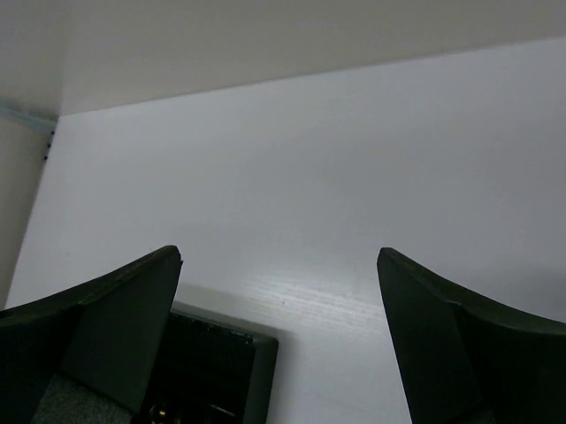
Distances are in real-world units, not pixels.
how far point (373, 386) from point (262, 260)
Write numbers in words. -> one hundred eighty millimetres
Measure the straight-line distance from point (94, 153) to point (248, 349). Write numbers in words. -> four hundred ninety-six millimetres
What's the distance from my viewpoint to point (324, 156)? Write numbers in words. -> four hundred nine millimetres
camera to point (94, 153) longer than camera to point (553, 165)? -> yes
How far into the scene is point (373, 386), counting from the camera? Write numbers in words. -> three hundred thirty millimetres
